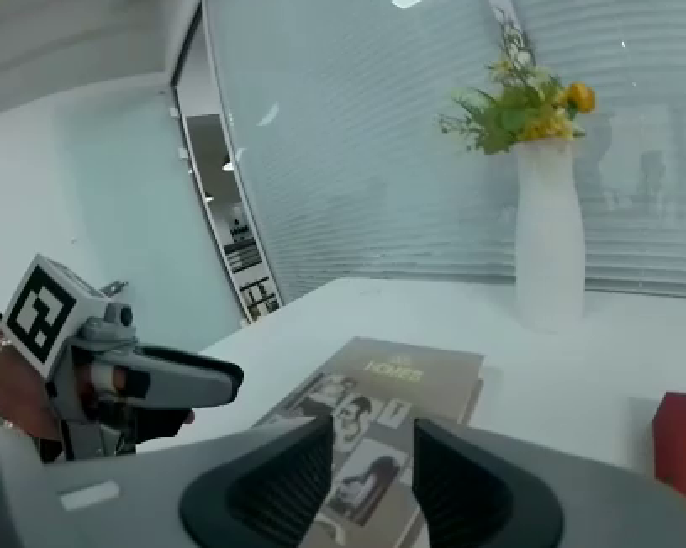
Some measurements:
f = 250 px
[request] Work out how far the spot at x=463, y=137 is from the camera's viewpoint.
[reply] 27 centimetres.
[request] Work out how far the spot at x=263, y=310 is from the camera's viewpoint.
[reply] 239 centimetres.
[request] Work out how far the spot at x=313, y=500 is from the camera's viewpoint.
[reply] 8 centimetres.
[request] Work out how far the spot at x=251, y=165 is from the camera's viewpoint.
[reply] 103 centimetres.
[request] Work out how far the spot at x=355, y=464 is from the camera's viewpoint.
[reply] 15 centimetres.
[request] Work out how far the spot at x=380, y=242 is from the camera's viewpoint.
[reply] 66 centimetres.
